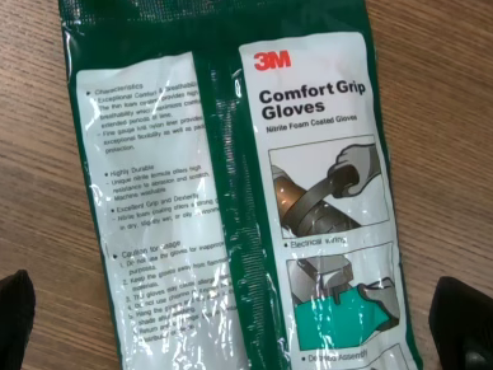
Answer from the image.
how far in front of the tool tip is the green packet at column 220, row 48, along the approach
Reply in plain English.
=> Ignoring sideways offset, the green packet at column 220, row 48 is ahead of the fingertips along the tool axis by 0.109 m.
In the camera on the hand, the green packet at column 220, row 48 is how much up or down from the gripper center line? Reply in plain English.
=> In the tool frame, the up-or-down offset from the tool line to the green packet at column 220, row 48 is 0.035 m up.
